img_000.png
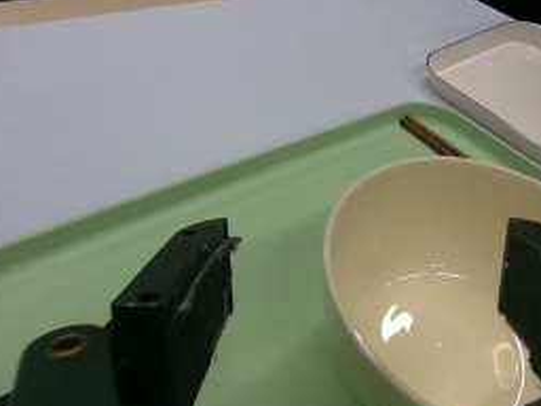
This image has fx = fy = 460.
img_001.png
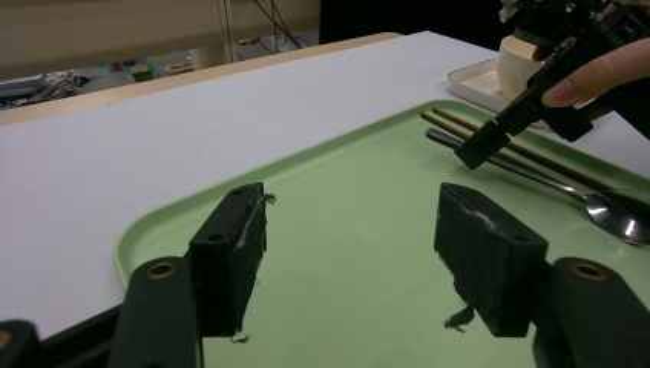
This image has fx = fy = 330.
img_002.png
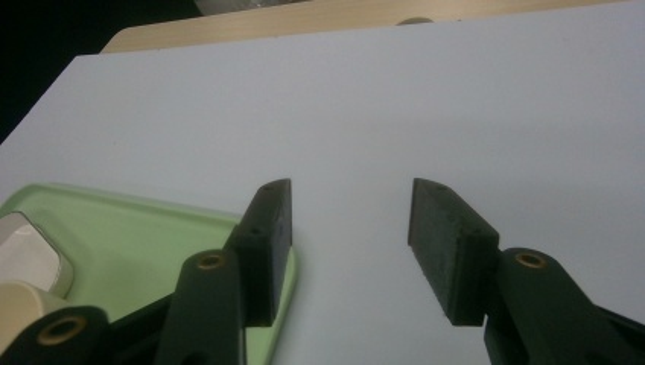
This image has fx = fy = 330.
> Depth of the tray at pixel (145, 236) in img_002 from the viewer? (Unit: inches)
11.9 in
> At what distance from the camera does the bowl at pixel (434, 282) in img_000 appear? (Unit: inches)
8.1 in
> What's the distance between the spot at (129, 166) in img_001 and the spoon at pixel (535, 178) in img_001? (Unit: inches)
14.0 in
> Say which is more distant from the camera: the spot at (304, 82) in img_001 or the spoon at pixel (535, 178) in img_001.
the spot at (304, 82) in img_001
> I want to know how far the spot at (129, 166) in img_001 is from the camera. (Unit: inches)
11.4 in
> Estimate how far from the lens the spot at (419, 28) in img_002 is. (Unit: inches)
13.1 in
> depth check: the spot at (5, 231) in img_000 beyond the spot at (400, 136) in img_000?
no
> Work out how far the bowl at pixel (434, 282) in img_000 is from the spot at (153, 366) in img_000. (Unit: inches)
6.5 in
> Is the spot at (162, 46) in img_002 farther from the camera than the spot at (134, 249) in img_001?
yes
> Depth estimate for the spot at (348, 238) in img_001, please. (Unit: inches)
9.2 in
